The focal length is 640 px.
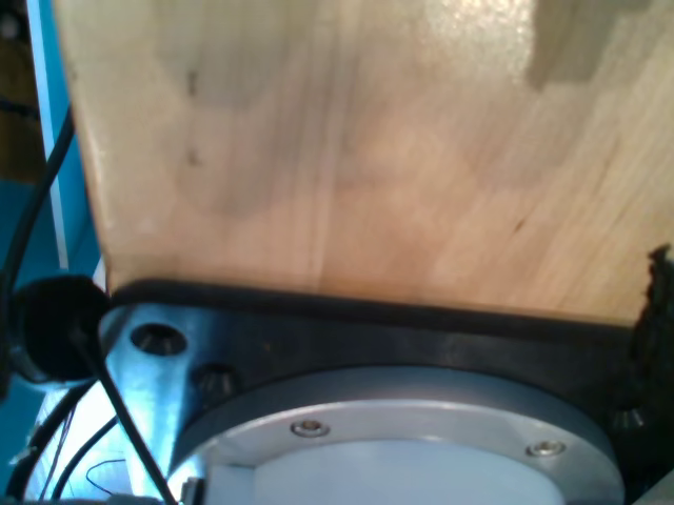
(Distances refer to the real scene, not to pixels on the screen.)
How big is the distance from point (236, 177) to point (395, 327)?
0.05 meters

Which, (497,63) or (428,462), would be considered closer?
(497,63)

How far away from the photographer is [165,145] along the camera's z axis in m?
0.11

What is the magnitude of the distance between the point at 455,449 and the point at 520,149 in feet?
0.23

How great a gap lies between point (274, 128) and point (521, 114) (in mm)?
40

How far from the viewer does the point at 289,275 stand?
0.13 metres

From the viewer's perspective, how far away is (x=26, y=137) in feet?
3.85

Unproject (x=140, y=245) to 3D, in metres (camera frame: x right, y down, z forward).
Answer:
(-0.038, -0.002, 0.126)

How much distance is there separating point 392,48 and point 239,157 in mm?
32

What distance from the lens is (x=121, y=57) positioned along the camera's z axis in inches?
3.81

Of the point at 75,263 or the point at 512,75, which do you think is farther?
the point at 75,263

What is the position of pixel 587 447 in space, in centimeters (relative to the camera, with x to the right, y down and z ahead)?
(5.7, 4.3, 14.6)

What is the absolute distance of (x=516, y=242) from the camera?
123mm

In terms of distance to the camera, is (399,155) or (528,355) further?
(528,355)

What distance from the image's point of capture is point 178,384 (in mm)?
152

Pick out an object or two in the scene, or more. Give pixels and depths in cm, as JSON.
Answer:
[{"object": "silver flange", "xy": [410, 432], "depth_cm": 14.1}]

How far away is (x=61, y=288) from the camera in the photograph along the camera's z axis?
14.3cm

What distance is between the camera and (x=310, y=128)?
10.5cm
